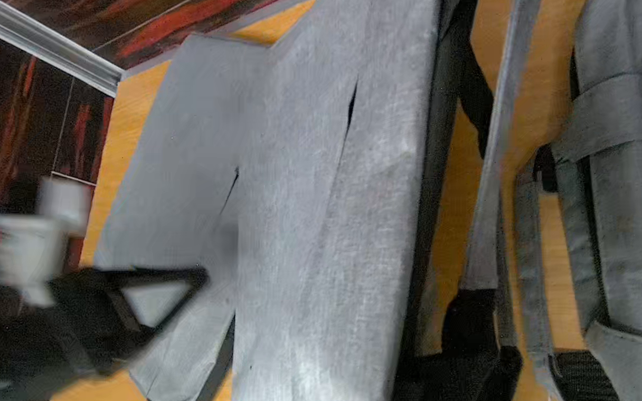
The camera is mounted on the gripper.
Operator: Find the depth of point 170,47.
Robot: The depth is 67.4 cm.
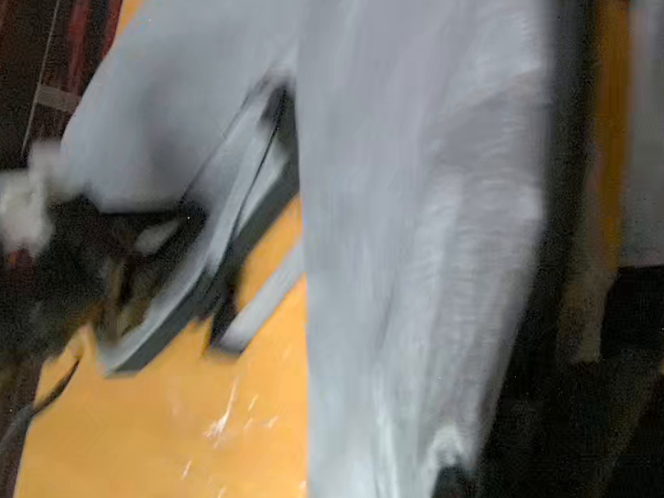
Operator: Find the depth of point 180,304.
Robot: The depth is 46.8 cm.
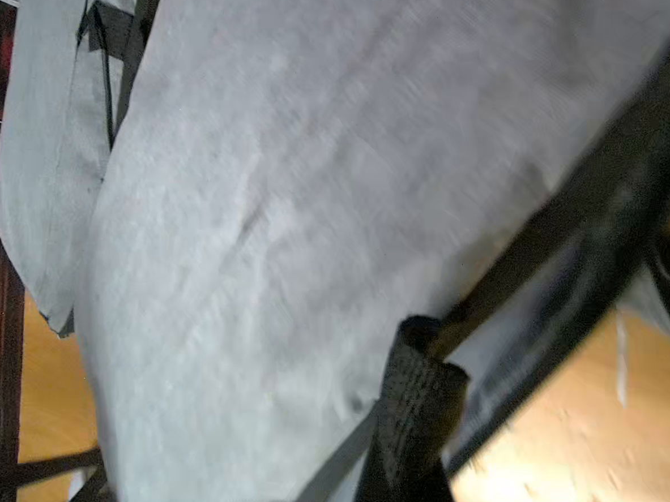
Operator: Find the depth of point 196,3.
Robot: The depth is 21.9 cm.
